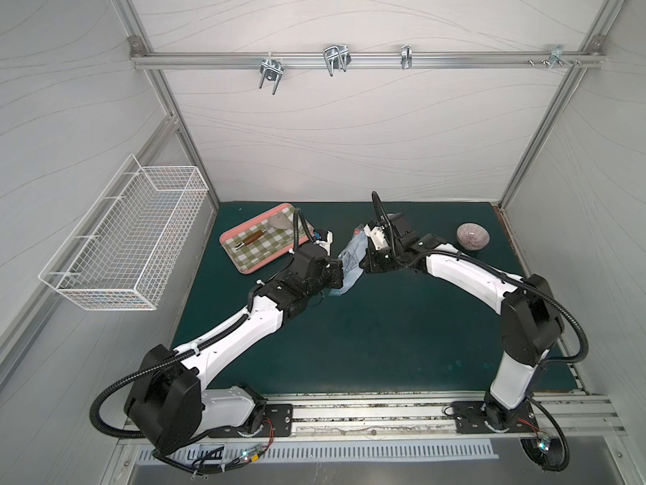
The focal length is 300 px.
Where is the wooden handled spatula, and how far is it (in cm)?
(279, 220), 115.7 cm
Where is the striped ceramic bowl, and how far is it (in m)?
(472, 236), 1.116 m
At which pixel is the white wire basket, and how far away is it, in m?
(149, 213), 0.770 m
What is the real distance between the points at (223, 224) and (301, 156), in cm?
40.1
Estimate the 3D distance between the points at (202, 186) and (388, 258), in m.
0.524
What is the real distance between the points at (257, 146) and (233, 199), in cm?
31.3
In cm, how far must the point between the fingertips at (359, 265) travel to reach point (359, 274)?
3.2
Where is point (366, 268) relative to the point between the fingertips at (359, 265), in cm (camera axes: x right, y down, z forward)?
1.4, -0.2, -9.5
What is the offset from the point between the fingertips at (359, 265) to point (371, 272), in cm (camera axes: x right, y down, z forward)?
2.6, 0.5, -10.9
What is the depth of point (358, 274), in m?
0.870
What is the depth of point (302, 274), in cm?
61.5
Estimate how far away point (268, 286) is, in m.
0.600
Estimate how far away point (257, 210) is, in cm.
120.8
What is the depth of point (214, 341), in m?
0.471
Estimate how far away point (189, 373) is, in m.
0.416
